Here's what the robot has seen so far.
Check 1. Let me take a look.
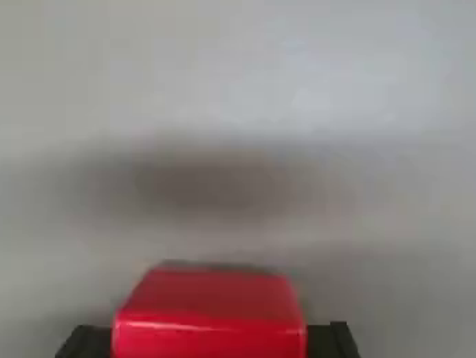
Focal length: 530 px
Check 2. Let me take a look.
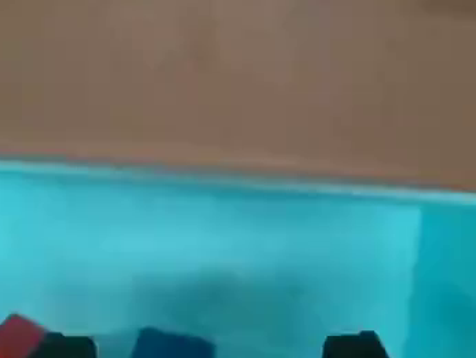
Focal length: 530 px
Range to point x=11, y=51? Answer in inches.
Approximately 12.0 inches.
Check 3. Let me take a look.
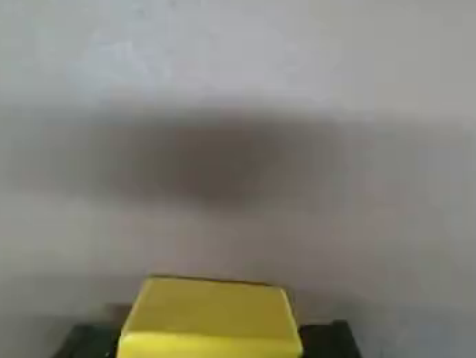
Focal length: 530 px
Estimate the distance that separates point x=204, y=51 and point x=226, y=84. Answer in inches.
They're about 0.5 inches apart.
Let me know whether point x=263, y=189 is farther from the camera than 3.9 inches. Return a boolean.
True
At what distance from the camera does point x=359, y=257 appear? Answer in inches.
Depth: 7.3 inches.
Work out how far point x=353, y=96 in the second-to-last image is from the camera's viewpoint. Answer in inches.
Point x=353, y=96 in the second-to-last image sits about 12.6 inches away.
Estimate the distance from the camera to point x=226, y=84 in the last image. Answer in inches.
Depth: 6.9 inches.
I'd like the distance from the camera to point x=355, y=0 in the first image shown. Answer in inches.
Looks like 7.4 inches.
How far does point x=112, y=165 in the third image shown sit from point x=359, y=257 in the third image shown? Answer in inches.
I'd say 3.6 inches.
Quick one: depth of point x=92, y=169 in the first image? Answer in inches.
The depth is 7.7 inches.
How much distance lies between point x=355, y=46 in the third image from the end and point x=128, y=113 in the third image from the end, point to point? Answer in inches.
roughly 3.4 inches
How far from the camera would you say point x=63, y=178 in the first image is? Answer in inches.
Roughly 7.7 inches from the viewpoint.
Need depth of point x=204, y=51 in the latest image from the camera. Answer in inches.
Point x=204, y=51 in the latest image sits about 6.8 inches away.
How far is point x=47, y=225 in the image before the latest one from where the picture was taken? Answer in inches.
The depth is 12.6 inches.
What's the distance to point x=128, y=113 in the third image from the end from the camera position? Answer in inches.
7.6 inches or so.
